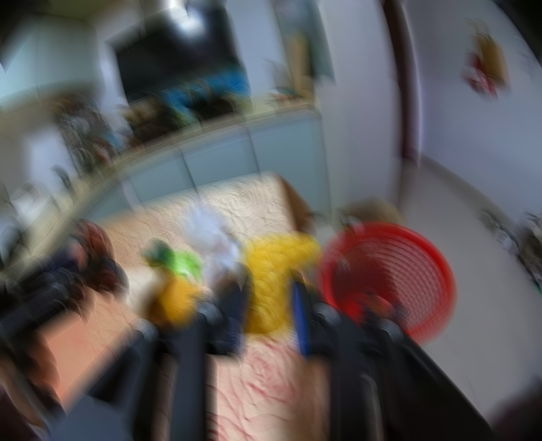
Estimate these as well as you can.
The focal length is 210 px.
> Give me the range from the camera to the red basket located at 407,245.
305 millimetres
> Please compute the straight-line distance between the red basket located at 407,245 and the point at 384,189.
814 millimetres
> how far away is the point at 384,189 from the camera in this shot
989 millimetres
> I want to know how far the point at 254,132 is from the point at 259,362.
999 millimetres
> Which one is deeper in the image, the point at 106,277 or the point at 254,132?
the point at 254,132
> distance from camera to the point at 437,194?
1339 millimetres
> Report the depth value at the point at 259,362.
194 millimetres
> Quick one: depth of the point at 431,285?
250 millimetres
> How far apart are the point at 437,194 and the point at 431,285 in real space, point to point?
1640 millimetres
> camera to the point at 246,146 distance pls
1020 millimetres
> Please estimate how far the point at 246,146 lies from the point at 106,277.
976 millimetres
